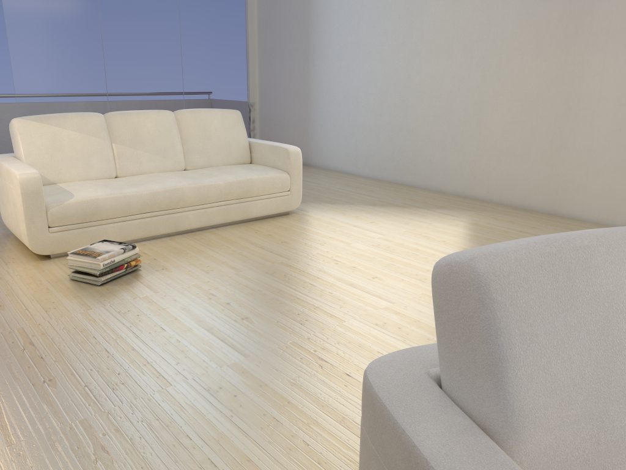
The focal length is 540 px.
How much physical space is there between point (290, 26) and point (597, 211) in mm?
4426

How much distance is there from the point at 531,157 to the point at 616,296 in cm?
415

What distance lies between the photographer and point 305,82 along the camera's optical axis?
6939 millimetres

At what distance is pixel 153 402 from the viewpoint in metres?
1.95

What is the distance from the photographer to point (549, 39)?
4.47 meters

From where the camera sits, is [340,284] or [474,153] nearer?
[340,284]

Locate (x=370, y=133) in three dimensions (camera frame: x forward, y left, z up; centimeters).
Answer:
(621, -66, 116)

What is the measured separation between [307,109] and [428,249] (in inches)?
150

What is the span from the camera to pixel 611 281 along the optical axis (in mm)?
943

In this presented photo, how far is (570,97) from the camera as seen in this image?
4.42 m

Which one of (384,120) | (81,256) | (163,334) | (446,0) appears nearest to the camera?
(163,334)

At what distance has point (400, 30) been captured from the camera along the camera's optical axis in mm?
5633

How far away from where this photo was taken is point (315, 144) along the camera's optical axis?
275 inches

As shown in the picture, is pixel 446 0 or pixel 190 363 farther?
pixel 446 0

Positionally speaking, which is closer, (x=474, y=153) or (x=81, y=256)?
(x=81, y=256)

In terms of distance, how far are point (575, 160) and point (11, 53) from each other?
18.6 ft

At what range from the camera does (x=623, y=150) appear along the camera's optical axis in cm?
418

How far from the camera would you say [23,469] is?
1.62 m

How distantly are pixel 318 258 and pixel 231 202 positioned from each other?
3.41ft

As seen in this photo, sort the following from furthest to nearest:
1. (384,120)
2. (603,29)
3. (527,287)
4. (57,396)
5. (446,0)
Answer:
(384,120) > (446,0) > (603,29) > (57,396) > (527,287)

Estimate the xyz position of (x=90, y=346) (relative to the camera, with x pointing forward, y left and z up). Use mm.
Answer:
(2344, 964, -482)

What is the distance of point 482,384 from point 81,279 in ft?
8.84

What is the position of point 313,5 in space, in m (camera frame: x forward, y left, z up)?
(6.57, -0.01, 2.77)
